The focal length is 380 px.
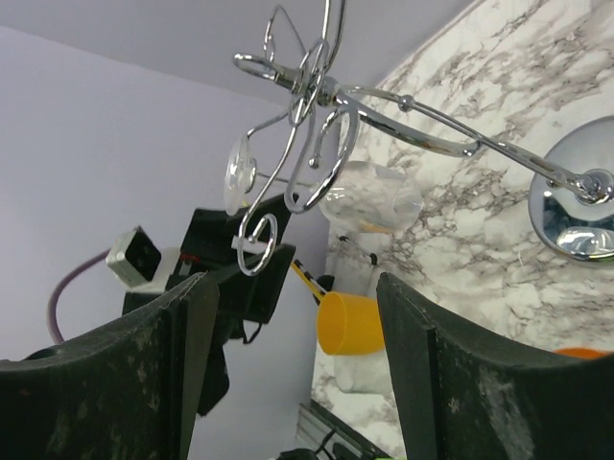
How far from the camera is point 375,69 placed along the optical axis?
803mm

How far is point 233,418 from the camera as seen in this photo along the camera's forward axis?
2.777ft

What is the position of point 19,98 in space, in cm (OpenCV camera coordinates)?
(-59.8, -27.7, 76.5)

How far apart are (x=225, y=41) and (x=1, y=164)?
1.677ft

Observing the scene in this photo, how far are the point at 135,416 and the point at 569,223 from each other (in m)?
0.417

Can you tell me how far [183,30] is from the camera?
29.05 inches

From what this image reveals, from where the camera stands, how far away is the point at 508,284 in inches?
17.53

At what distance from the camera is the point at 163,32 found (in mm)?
746

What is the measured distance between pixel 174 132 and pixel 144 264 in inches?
23.61

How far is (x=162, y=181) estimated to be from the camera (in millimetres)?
853

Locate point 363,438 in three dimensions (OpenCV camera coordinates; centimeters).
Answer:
(9.4, 36.4, 65.9)

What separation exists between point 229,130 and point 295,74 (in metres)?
0.753

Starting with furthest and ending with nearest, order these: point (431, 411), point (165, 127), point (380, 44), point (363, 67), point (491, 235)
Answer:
point (165, 127) > point (363, 67) > point (380, 44) > point (491, 235) > point (431, 411)

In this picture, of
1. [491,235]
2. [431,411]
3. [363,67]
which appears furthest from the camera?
[363,67]

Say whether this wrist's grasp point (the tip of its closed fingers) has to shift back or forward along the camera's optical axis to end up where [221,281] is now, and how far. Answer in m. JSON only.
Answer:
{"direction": "forward", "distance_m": 0.184}

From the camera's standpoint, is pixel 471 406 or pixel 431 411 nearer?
pixel 471 406

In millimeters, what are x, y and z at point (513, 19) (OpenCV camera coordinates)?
(279, -292, 508)

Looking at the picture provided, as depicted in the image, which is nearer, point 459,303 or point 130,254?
point 130,254

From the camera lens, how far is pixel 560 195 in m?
0.383

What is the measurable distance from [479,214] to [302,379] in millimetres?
615

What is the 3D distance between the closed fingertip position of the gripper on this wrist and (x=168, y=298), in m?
0.051

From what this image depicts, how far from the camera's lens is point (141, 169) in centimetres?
83.9

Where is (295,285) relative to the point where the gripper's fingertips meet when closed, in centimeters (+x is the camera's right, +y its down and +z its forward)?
(-2.9, 11.2, 79.4)

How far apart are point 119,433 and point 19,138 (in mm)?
909

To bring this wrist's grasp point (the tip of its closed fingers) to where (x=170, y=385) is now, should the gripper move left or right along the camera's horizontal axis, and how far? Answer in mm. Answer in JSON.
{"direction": "left", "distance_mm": 31}

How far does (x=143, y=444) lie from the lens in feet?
0.276

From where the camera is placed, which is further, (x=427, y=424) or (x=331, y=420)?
(x=331, y=420)
